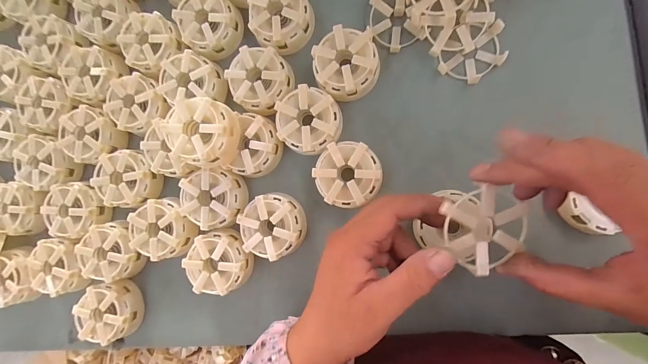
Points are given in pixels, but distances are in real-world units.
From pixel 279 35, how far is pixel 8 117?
0.334 m

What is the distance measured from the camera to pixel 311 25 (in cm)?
31.1

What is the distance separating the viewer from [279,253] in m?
0.294

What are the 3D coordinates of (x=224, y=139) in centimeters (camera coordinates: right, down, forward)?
(-9.5, -4.0, 28.2)

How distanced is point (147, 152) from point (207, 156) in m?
0.095

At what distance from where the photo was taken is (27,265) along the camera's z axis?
1.133ft

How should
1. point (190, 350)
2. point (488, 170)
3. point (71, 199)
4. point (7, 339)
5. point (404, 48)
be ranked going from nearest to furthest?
point (488, 170) < point (404, 48) < point (71, 199) < point (7, 339) < point (190, 350)

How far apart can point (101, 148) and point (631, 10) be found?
1.771ft

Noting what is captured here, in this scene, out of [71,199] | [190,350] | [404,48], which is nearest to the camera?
[404,48]

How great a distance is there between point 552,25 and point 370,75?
0.206 meters

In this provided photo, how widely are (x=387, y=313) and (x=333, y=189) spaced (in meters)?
0.124

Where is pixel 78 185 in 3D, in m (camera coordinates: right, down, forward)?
(-0.278, 0.004, 0.335)

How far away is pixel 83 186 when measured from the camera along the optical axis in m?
0.336

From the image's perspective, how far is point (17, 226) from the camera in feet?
1.135

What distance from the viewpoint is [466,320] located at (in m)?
0.290

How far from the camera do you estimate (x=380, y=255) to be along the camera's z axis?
0.834ft

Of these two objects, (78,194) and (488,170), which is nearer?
(488,170)

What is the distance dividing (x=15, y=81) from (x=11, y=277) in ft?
0.753

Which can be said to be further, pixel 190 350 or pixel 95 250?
pixel 190 350

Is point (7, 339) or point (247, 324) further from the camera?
point (7, 339)

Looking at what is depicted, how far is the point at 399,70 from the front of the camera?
0.984ft

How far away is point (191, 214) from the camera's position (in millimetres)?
318

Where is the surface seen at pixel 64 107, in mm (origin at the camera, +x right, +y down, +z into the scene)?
(-297, -85, 339)
